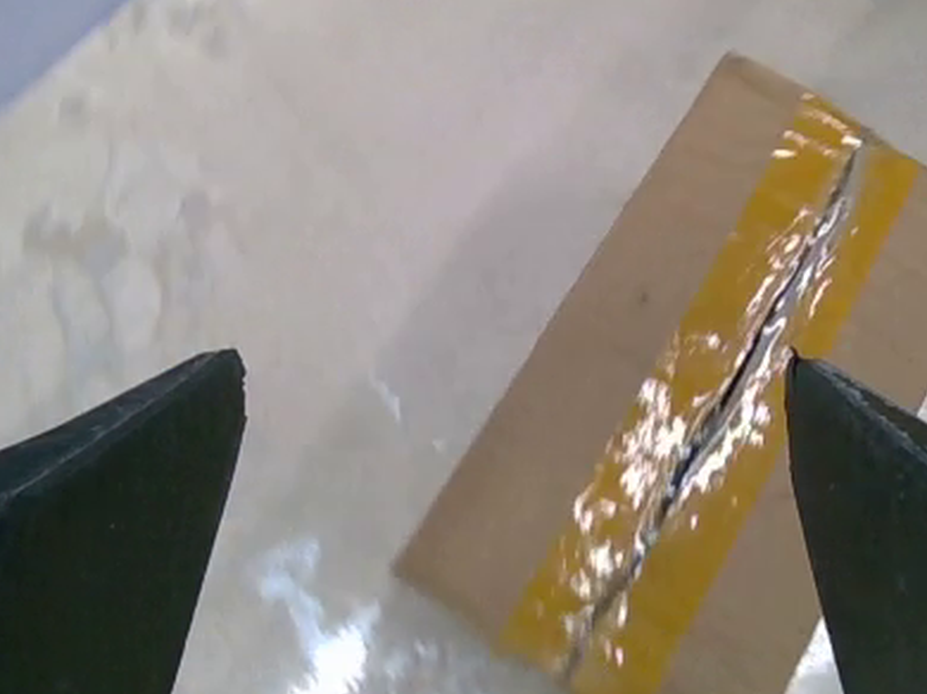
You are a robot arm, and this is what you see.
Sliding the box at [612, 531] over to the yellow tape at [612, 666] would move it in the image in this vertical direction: down.
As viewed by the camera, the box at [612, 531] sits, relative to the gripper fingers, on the right.
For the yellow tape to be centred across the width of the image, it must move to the left.
